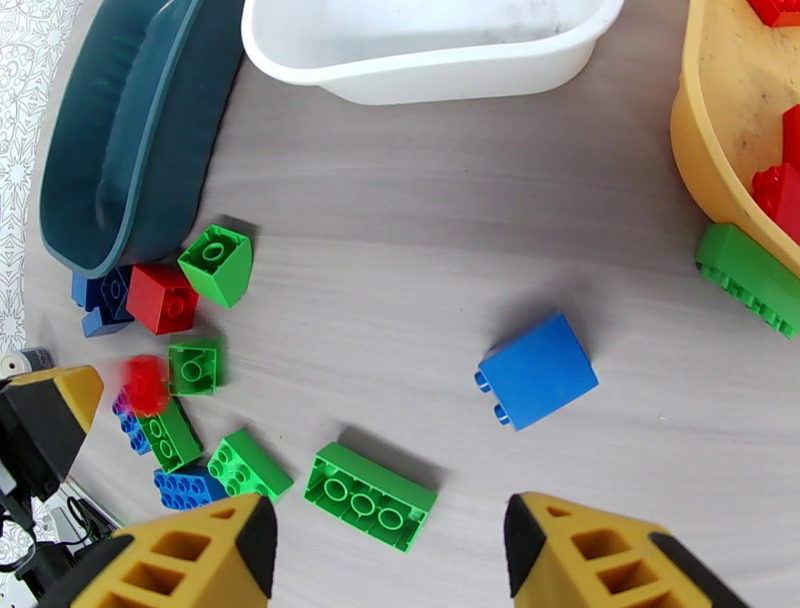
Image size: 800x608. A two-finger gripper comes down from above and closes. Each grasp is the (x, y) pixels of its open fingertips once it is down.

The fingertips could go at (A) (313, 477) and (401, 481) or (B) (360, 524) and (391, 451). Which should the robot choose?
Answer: B

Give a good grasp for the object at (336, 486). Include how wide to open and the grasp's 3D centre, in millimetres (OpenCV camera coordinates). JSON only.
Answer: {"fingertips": [[349, 532], [399, 435]], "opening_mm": 74, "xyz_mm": [-13, 95, 208]}

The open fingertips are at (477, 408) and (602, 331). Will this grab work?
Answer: Yes

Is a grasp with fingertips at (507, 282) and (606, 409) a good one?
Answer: Yes

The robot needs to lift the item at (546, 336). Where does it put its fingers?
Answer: [[502, 310], [564, 415]]

